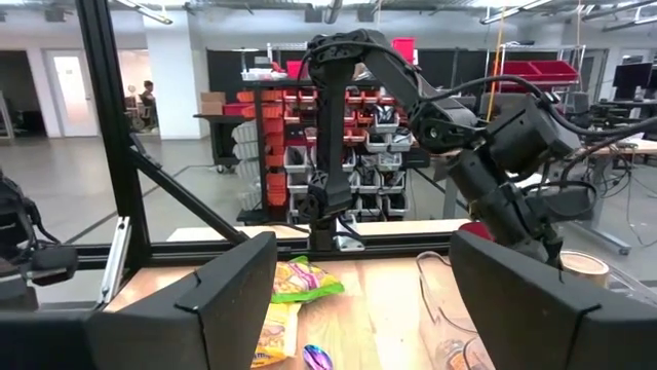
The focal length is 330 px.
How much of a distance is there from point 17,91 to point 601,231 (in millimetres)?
7167

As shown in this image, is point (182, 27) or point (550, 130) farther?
point (182, 27)

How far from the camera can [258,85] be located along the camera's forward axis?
2.442 meters

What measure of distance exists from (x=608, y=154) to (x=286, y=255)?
2.577 metres

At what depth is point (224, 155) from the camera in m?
3.710

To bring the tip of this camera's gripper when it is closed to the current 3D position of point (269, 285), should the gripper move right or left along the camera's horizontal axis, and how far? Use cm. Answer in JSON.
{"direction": "left", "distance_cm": 2.9}

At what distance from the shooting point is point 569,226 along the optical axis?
277.9 centimetres

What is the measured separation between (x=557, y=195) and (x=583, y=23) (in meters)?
5.861

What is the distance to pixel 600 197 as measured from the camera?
8.593 ft

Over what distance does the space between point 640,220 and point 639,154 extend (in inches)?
39.09

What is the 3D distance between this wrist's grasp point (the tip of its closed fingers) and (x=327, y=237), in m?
0.551

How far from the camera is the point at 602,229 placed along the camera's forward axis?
266.5 cm

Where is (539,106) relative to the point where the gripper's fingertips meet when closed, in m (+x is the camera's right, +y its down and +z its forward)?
(0.212, -0.103, 0.241)

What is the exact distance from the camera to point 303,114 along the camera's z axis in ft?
7.608

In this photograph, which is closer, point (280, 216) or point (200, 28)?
point (280, 216)

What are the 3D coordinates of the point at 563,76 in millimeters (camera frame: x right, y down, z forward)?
(2988, -1407, 4216)

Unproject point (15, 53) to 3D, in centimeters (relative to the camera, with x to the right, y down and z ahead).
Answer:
(-440.9, -184.9, 460.6)

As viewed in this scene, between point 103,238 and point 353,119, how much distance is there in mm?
2060

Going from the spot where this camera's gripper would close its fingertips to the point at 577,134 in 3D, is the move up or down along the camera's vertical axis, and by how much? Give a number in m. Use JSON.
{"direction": "up", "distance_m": 0.074}

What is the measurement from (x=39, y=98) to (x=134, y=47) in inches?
59.40

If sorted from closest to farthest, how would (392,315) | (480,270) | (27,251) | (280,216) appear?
(480,270) < (392,315) < (27,251) < (280,216)

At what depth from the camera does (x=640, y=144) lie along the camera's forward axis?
2256 mm

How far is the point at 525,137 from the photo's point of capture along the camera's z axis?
1.140 feet

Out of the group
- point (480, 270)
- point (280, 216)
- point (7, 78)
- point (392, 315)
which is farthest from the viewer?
point (7, 78)

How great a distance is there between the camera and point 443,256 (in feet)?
2.194

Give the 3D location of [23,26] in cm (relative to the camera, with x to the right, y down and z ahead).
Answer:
(-419.5, -217.8, 448.7)

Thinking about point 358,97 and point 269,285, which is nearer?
point 269,285
